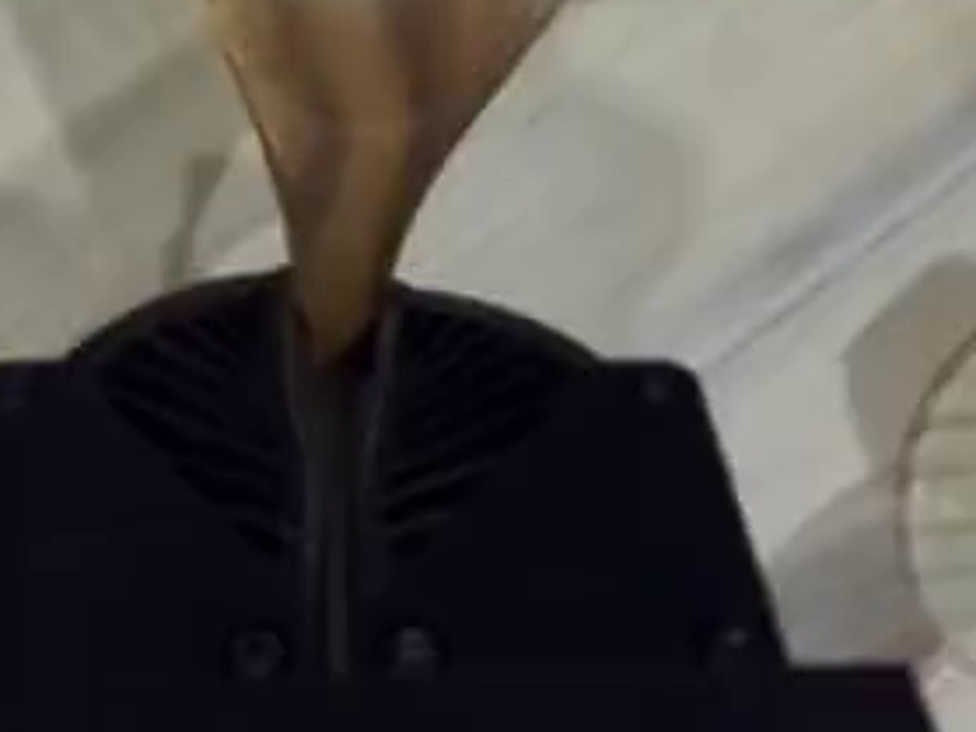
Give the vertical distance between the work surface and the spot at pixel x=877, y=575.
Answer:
0.0 in
